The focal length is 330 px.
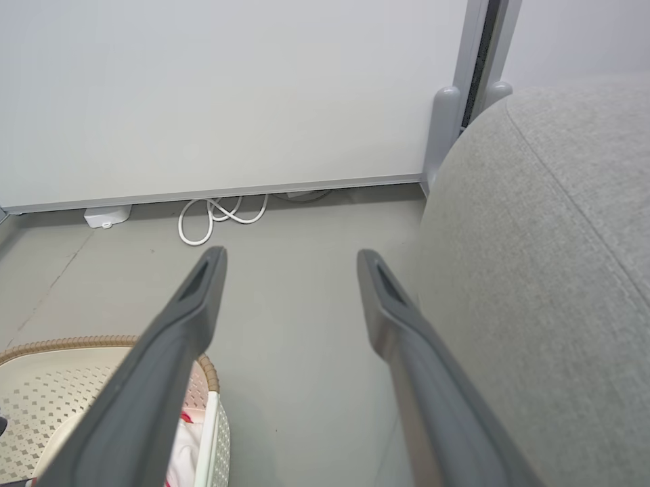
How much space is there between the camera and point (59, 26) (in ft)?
1.411

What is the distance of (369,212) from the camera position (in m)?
0.701

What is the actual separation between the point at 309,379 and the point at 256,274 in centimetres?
21.5

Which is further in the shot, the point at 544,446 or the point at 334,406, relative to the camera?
the point at 334,406

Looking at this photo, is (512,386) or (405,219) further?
(405,219)

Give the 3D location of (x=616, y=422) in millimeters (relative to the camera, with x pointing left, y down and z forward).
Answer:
(-111, 68, 129)

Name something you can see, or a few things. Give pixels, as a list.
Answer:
- looped white cable (215, 217)

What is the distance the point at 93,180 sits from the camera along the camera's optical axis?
619 mm

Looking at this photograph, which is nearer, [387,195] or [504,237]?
[504,237]

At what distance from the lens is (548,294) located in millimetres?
176

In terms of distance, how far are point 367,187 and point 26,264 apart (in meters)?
0.764

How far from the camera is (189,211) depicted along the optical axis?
730mm

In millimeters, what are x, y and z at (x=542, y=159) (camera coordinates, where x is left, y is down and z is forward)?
(-139, -54, 221)

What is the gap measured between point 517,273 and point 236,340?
0.415 m

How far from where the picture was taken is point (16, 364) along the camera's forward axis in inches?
13.02

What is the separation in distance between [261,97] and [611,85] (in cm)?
43.6

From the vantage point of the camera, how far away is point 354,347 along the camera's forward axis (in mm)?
491

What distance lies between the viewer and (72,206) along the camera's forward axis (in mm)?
663
